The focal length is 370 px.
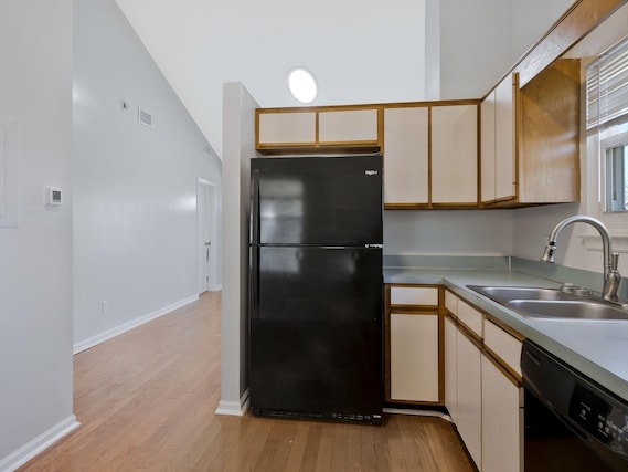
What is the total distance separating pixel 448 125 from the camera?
262 centimetres

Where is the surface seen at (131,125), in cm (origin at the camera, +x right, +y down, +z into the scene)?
(-214, -129, 425)

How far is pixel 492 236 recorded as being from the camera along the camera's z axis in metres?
2.87

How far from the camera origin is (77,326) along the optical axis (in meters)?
3.47

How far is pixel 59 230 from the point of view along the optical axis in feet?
6.90

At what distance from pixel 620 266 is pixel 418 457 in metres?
1.35

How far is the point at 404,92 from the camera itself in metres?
4.10

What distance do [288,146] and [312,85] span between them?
1819 mm

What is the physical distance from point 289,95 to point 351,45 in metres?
0.92

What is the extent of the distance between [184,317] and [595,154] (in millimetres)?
4586

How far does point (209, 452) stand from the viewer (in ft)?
6.54

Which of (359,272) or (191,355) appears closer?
(359,272)

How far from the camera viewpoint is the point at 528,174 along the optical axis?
2.03 metres

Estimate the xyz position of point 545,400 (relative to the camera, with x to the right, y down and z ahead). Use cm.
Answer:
(67, 47, 109)

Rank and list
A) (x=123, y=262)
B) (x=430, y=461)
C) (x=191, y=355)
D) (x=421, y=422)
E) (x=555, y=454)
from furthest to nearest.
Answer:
(x=123, y=262)
(x=191, y=355)
(x=421, y=422)
(x=430, y=461)
(x=555, y=454)

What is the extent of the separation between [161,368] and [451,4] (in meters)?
3.80

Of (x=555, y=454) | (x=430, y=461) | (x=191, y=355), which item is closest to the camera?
(x=555, y=454)

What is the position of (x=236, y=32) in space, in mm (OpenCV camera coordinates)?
(-818, -2144, 3874)

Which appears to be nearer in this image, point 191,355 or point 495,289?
point 495,289

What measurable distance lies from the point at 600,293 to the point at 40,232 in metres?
2.85

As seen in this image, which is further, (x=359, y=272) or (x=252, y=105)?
(x=252, y=105)

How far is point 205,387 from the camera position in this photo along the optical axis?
2.79 meters

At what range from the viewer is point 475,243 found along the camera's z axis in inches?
114
